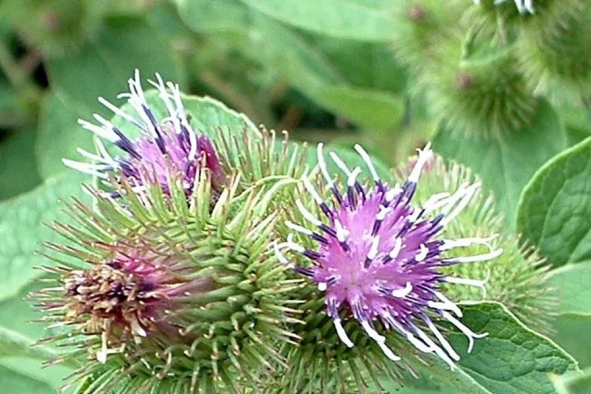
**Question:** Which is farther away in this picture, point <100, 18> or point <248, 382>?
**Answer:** Point <100, 18>

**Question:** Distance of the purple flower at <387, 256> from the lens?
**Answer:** 131 millimeters

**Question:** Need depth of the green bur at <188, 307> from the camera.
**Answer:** 130 millimeters

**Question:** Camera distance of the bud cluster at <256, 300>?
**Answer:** 133 millimeters

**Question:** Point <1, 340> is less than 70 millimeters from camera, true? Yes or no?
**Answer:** No

